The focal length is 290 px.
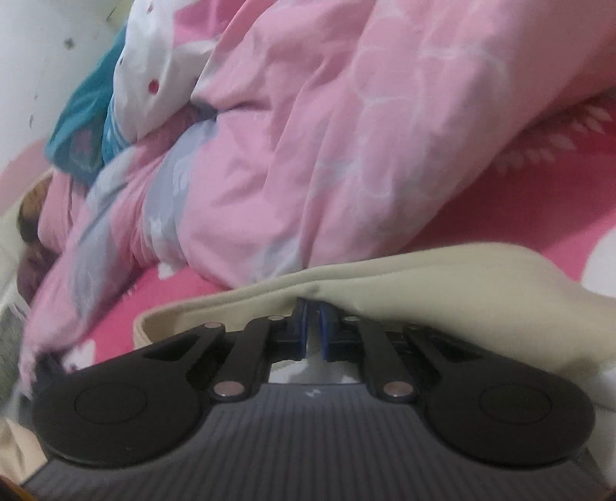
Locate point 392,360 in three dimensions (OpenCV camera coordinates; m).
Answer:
(0.021, 0.031, 0.069)

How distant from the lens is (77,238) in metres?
0.402

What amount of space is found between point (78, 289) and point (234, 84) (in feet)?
1.312

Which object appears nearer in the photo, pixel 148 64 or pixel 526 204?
pixel 526 204

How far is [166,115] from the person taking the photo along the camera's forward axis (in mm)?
362

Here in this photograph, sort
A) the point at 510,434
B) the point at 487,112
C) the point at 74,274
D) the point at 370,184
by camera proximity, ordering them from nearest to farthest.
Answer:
the point at 510,434
the point at 487,112
the point at 370,184
the point at 74,274

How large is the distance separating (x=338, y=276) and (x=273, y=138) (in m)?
0.143

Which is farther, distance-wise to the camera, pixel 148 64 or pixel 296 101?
pixel 148 64

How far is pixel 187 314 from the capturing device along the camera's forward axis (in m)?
0.125

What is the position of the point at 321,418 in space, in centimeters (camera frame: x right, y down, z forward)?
(0.2, 3.6, 5.1)

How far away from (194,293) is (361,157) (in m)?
0.223

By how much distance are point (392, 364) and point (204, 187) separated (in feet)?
0.742

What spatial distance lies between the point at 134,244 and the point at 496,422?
0.454 metres

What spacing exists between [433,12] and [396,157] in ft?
0.227

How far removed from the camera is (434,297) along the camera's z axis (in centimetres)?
8.3

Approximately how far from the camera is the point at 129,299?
36.5 centimetres

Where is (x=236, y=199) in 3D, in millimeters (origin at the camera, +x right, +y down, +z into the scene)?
(-59, -32, 214)

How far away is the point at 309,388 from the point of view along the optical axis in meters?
0.061

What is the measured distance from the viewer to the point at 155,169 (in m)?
0.386

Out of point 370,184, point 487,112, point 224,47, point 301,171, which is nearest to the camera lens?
point 487,112

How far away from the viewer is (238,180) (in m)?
0.218

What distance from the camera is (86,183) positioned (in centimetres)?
49.5
